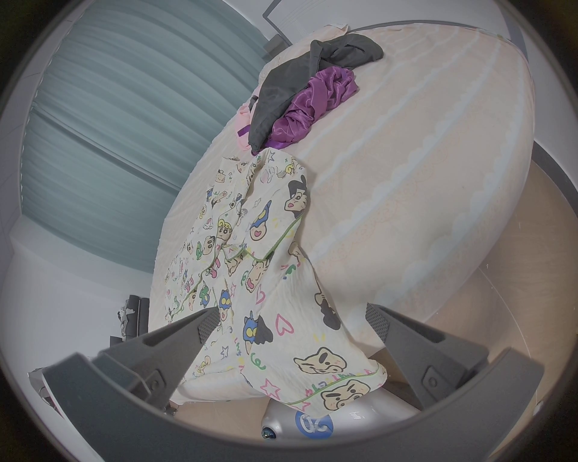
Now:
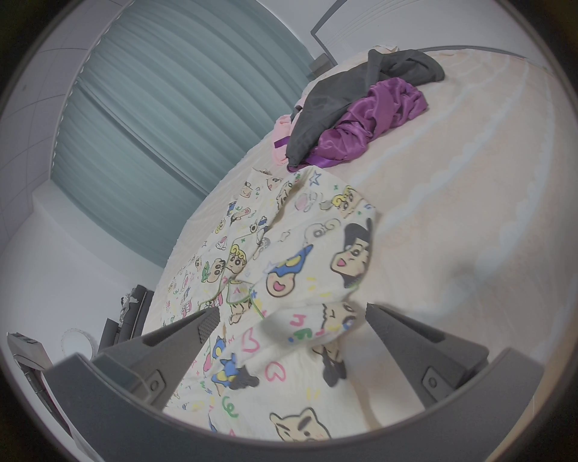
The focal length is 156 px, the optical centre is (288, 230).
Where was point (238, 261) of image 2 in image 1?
[226, 231]
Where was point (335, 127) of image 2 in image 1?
[284, 116]
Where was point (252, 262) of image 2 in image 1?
[236, 228]
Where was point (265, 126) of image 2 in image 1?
[226, 112]
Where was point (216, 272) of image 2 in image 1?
[209, 246]
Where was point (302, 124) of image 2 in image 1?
[258, 114]
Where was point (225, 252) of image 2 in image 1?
[213, 229]
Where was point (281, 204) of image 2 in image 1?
[250, 181]
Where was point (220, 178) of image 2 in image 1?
[189, 170]
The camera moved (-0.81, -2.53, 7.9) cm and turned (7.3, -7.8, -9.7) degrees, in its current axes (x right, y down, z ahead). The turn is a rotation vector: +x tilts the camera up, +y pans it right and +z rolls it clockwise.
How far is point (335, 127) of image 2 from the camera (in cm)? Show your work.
Match in image 1: (284, 116)
Lens distortion: too large to triangulate
Estimated depth ≈ 22.1 cm
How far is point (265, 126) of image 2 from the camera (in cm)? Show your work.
Match in image 1: (226, 112)
Lens distortion: too large to triangulate
Estimated depth ≈ 131.3 cm
